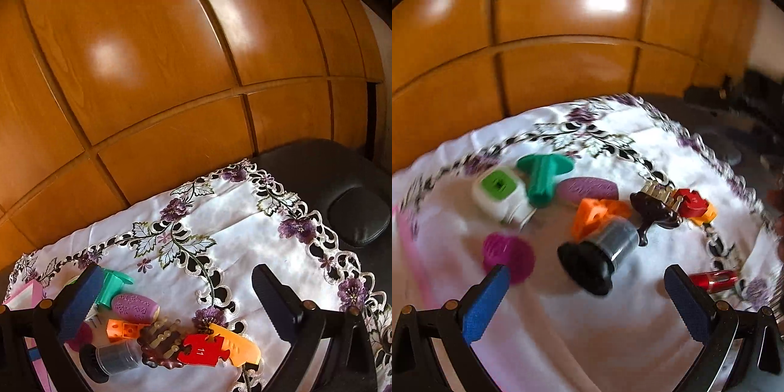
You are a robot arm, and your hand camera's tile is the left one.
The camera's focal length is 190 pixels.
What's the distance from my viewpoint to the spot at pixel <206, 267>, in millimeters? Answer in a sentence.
The z-distance from the camera to the spot at pixel <206, 267> is 250 millimeters.
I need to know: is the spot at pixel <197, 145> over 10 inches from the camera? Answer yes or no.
yes
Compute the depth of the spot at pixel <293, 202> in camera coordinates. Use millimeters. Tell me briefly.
The spot at pixel <293, 202> sits 292 millimeters from the camera.
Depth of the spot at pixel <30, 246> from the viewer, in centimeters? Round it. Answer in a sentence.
From the viewpoint of this photo, the spot at pixel <30, 246> is 44 centimeters away.
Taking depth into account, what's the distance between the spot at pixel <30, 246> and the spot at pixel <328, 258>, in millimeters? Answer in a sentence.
The estimated distance from the spot at pixel <328, 258> to the spot at pixel <30, 246> is 801 millimeters.
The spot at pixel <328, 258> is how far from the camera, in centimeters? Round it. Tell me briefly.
The depth of the spot at pixel <328, 258> is 20 centimeters.
